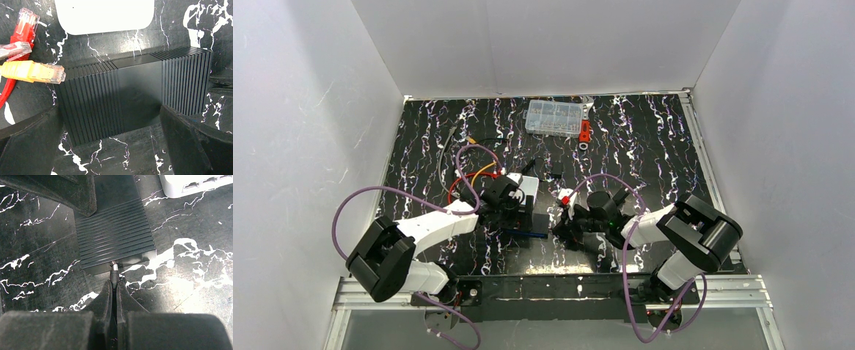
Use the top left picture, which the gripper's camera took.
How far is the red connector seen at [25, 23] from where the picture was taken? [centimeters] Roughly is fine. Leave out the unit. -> 11
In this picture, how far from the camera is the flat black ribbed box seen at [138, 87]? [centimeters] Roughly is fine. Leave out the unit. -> 13
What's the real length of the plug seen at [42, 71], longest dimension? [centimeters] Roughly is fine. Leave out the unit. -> 5
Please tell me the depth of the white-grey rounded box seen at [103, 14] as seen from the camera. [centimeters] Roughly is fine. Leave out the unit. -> 11
